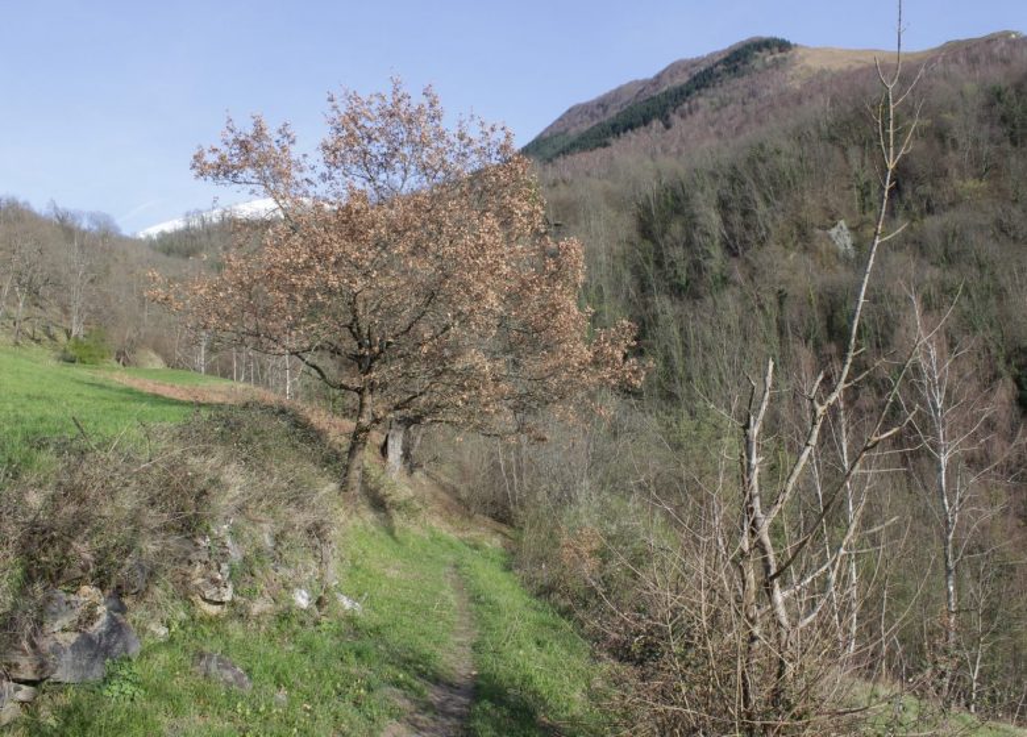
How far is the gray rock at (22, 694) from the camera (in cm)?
489.1
